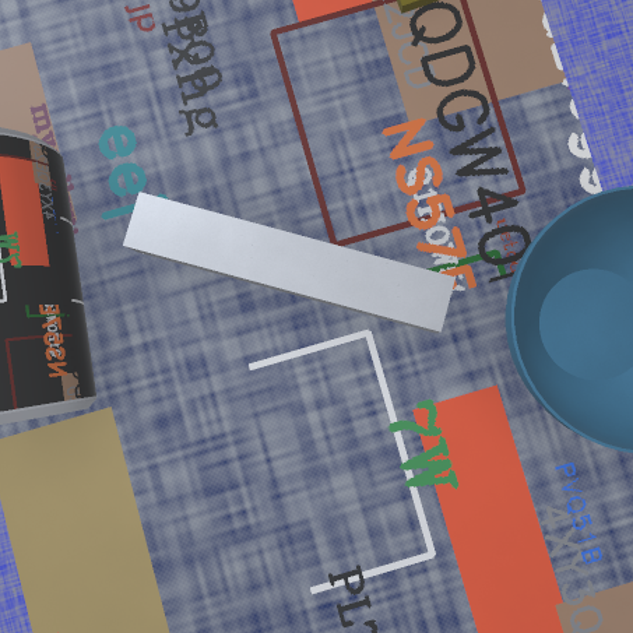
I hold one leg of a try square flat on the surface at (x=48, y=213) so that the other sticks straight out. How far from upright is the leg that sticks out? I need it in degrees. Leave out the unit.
73
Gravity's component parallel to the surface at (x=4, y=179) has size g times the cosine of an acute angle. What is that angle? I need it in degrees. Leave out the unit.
46
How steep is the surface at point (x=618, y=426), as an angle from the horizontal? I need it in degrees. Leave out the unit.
65
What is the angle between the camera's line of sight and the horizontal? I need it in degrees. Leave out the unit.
84
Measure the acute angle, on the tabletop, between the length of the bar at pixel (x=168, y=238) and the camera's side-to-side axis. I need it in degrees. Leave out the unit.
16
